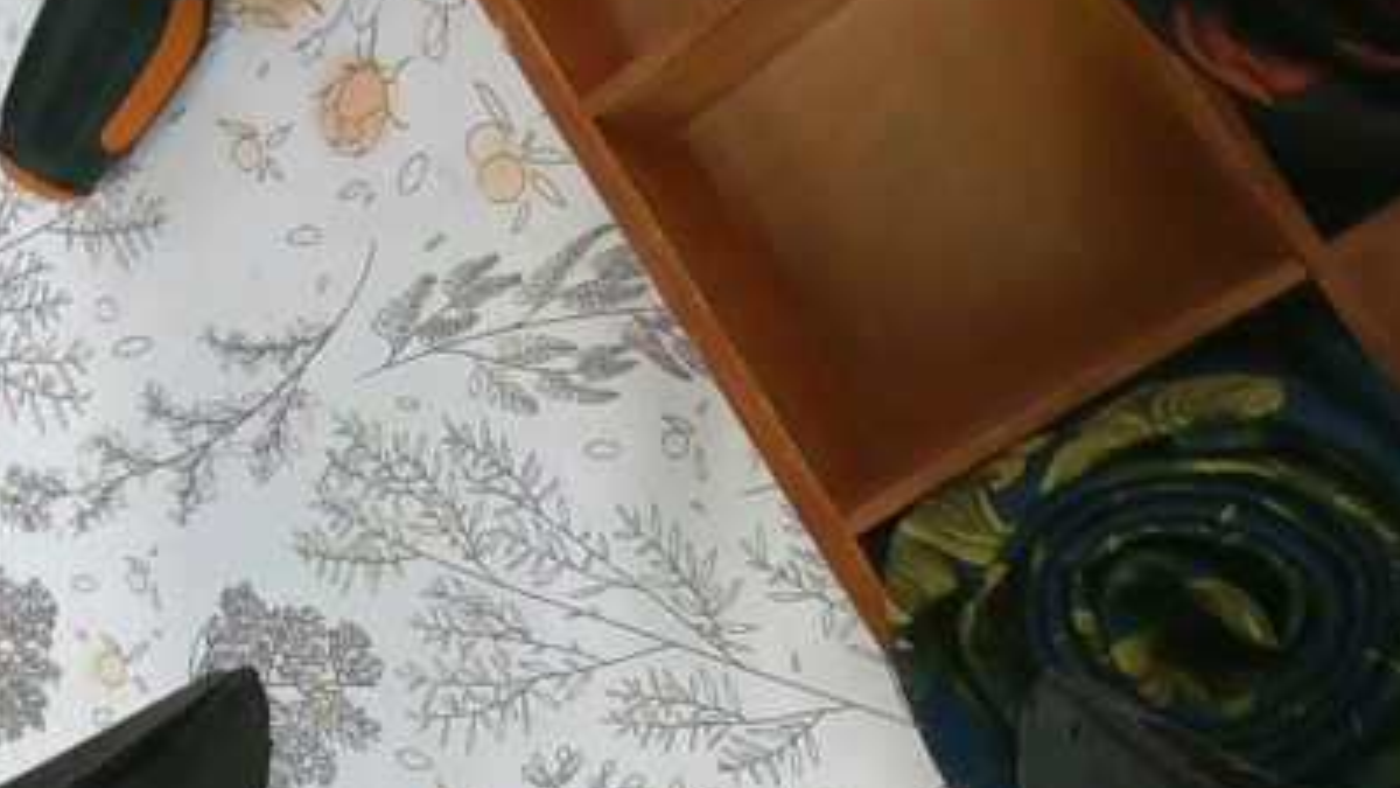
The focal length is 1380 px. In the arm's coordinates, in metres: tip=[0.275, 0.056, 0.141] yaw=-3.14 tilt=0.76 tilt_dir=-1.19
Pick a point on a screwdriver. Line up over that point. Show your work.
Screwdriver: at (117, 40)
Going straight down, the gripper lands at: (822, 543)
Error right in the picture ≈ -0.157 m
Error up in the picture ≈ 0.094 m
Picture right, in the arm's axes = (cos(yaw), sin(yaw)) = (cos(-3.14), sin(-3.14)) = (-1.000, -0.002)
Picture up, in the arm's axes = (-sin(yaw), cos(yaw)) = (0.002, -1.000)
Move = error right × picture right + error up × picture up = -0.157 × (-1.000, -0.002) + 0.094 × (0.002, -1.000) = (0.157, -0.094) m
New position = tip + move = (0.275, 0.056) + (0.157, -0.094) = (0.432, -0.038) m
Distance to move = √(0.157² + (-0.094)²) = 0.183 m
Lined up already (within 0.02 m)? 0.183 ≥ 0.02, so no
